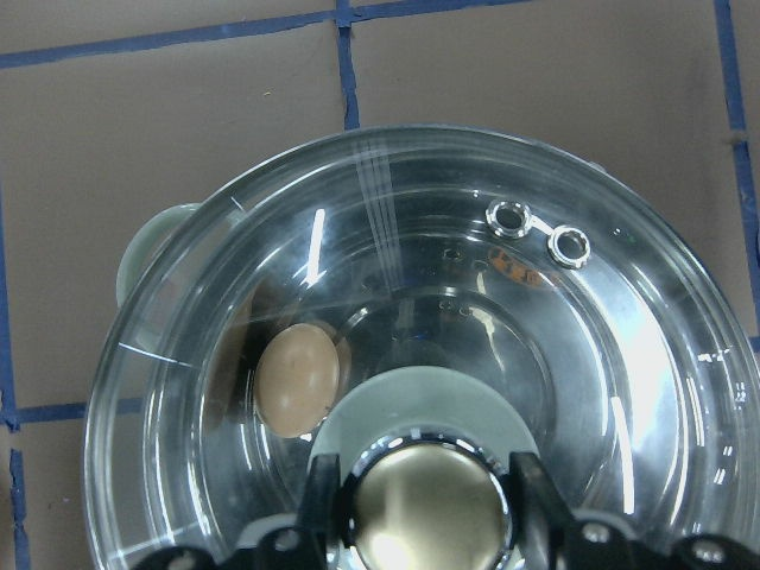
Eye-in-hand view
| lateral move to align with the lid | Right 33 millimetres |
| tool tip to the tan egg located at <299, 368> along axis | 108 millimetres |
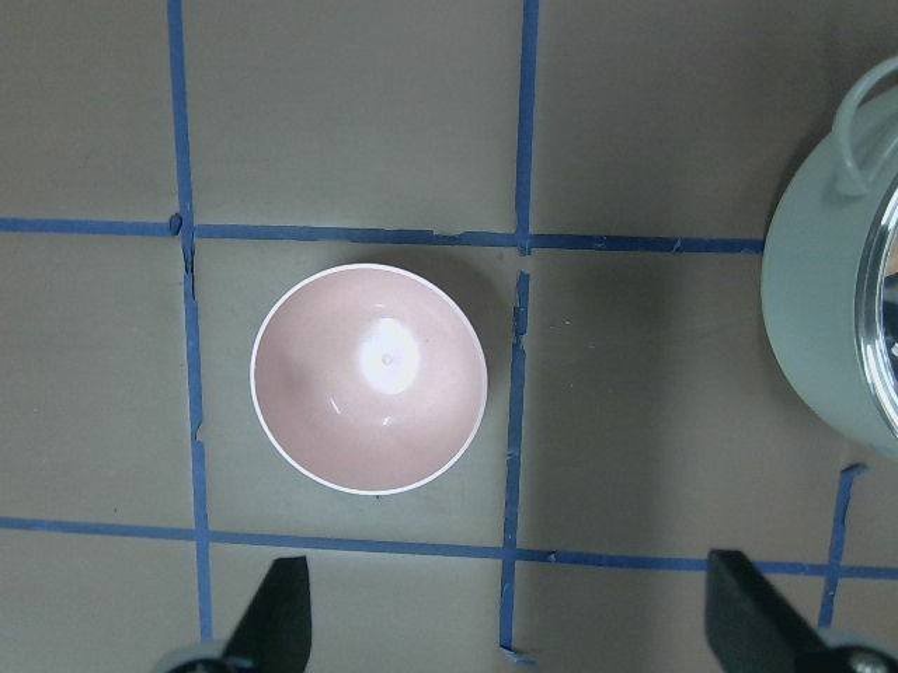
| lateral move to align with the pink bowl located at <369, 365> | Left 74 millimetres |
| tool tip to the pink bowl along axis | 307 millimetres |
